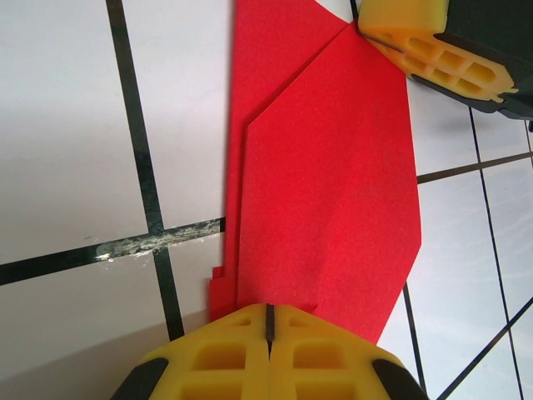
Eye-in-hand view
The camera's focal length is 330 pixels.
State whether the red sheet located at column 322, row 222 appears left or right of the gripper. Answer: Right, I think.
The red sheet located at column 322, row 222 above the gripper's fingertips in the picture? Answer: Yes.
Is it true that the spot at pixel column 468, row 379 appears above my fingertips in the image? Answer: No.
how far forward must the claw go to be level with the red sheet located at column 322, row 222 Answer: 1.2 in or so.
